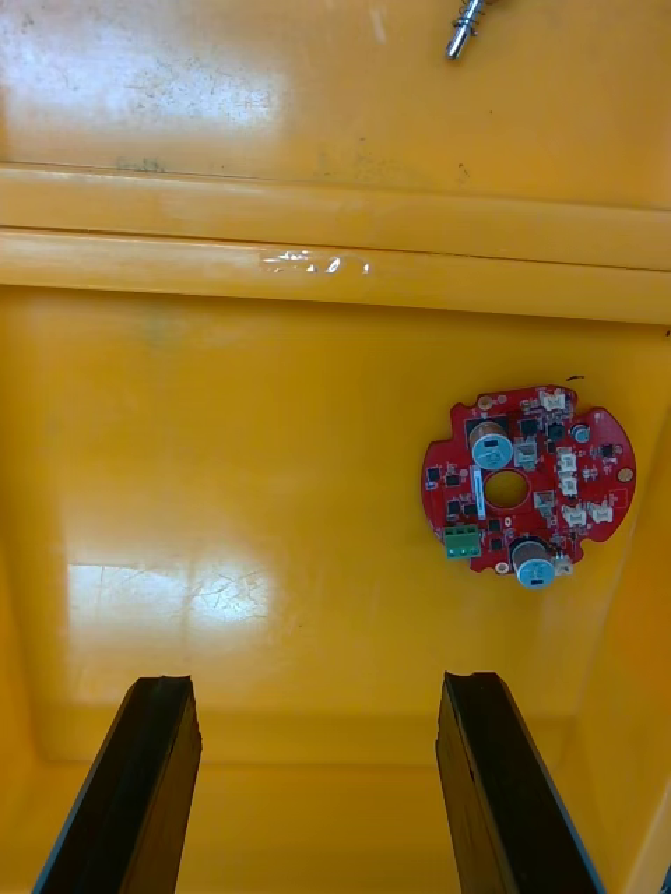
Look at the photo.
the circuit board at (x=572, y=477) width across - 9.1cm
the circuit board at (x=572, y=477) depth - 23.2cm
